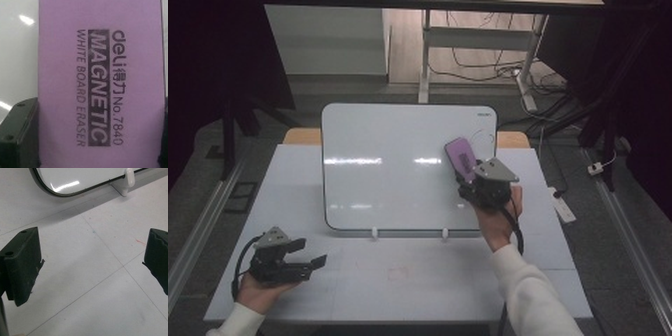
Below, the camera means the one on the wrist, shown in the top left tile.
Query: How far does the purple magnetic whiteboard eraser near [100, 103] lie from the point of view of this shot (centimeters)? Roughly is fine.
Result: 10 cm
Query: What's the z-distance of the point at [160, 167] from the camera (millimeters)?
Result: 96 mm
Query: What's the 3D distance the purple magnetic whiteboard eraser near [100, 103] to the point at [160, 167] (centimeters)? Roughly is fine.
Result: 3 cm
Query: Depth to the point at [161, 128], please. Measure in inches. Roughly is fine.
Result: 4 in
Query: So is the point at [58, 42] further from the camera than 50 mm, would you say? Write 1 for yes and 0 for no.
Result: 1
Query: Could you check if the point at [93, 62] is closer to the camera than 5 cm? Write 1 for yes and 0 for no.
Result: 0
